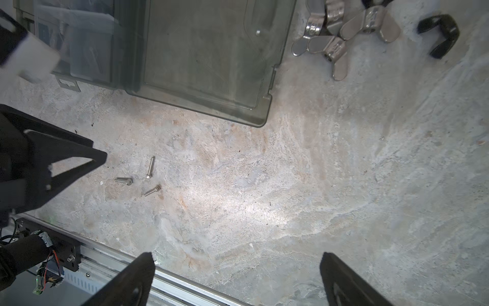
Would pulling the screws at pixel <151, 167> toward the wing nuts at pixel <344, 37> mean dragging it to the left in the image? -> no
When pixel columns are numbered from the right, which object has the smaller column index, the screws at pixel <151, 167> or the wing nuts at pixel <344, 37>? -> the wing nuts
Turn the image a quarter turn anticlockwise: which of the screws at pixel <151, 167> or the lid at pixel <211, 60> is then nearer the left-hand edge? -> the lid
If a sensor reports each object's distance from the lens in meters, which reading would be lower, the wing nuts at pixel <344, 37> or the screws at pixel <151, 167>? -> the wing nuts
